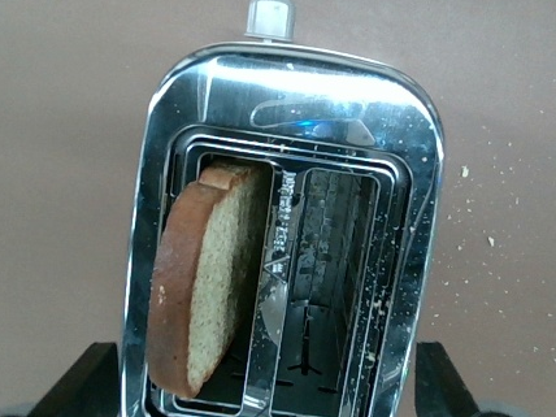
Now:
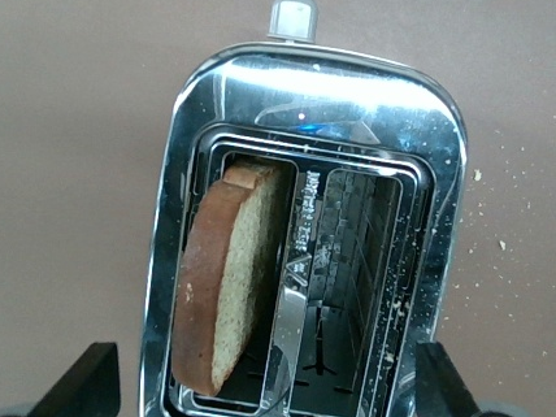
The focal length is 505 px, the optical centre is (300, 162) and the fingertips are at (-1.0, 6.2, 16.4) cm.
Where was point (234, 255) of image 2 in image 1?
[209, 257]
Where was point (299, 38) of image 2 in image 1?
[277, 37]
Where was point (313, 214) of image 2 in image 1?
[291, 214]
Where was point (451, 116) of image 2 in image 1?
[427, 113]
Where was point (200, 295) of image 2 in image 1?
[173, 297]
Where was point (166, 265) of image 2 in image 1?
[144, 267]
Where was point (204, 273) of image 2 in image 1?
[176, 275]
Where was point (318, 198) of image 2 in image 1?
[298, 197]
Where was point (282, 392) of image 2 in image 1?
[264, 393]
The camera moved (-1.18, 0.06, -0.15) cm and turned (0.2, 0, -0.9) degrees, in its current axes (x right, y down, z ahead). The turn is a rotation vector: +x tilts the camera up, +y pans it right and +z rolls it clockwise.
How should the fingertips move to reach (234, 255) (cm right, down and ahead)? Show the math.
Same point in image 1: (209, 257)
Lens distortion: small
With the camera's turn undone = (209, 257) rotated by (-0.2, 0, 0.9) degrees = (207, 257)
Shift in x = 207 - 234 = -27 px
Pixels from centre = 207 - 300 = -93 px
Depth = (focal length * move right - pixels from centre * move ahead) / shift = (505 * (-1.18) - (-93) * (-0.15)) / (-27) = (-595.9 - 13.95) / (-27) = -609.85 / (-27) = 22.6 cm
Right of the camera = (x - centre x) * depth / focal length = (234 - 300) * 22.6 / 505 = -3.0 cm
Down from the camera = (y - centre y) * depth / focal length = (255 - 162) * 22.6 / 505 = 4.2 cm
Offset = (right, down, depth) - fingertips = (-3.0, 4.2, 22.6) - (-1.0, 6.2, 16.4) = (-2.0, -2.0, 6.2) cm
Between the fingers? no
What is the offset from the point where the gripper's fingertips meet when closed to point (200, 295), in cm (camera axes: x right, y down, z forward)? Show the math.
Same point in image 1: (173, 297)
Lens distortion: small
With the camera's turn undone = (173, 297) rotated by (-0.2, 0, 0.9) degrees = (171, 297)
Shift in x = 171 - 200 = -29 px
Pixels from centre = 171 - 300 = -129 px
Depth = (focal length * move right - pixels from centre * move ahead) / shift = (505 * (-1.18) - (-129) * (-0.15)) / (-29) = (-595.9 - 19.35) / (-29) = -615.25 / (-29) = 21.2 cm
Right of the camera = (x - centre x) * depth / focal length = (200 - 300) * 21.2 / 505 = -4.2 cm
Down from the camera = (y - centre y) * depth / focal length = (295 - 162) * 21.2 / 505 = 5.6 cm
Offset = (right, down, depth) - fingertips = (-4.2, 5.6, 21.2) - (-1.0, 6.2, 16.4) = (-3.2, -0.6, 4.8) cm
Between the fingers? no
